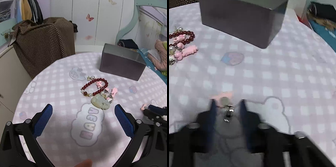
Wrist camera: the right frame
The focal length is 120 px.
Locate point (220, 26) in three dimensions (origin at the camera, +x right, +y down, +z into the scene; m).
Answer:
(-0.053, -0.100, 0.193)

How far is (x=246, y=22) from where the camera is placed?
16.3cm

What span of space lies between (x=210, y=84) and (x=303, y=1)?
1362mm

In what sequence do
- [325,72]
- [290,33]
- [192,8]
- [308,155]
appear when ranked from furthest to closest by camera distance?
[192,8]
[290,33]
[325,72]
[308,155]

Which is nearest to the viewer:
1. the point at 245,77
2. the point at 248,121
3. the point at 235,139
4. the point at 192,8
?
the point at 248,121

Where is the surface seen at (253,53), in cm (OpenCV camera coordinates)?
(0.2, -4.4, 17.9)

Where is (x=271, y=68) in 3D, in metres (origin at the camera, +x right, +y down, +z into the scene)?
(0.027, -0.020, 0.168)

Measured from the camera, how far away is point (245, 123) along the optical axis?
0.289 feet

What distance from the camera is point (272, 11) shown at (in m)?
0.14

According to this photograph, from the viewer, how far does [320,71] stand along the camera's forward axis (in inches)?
7.15

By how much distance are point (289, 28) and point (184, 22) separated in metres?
0.23

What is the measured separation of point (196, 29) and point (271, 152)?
9.07 inches

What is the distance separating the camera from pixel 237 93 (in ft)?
0.46

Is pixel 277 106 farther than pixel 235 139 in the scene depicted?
Yes

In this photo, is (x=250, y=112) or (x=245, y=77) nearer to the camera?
(x=250, y=112)

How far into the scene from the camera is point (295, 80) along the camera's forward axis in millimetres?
163

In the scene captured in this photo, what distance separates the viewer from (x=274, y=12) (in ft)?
0.46

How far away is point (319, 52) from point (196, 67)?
0.22m

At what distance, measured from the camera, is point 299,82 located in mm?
162

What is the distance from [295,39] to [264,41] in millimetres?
82

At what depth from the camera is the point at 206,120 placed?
0.08m

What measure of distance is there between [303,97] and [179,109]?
15.2 cm

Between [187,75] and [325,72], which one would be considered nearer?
[187,75]
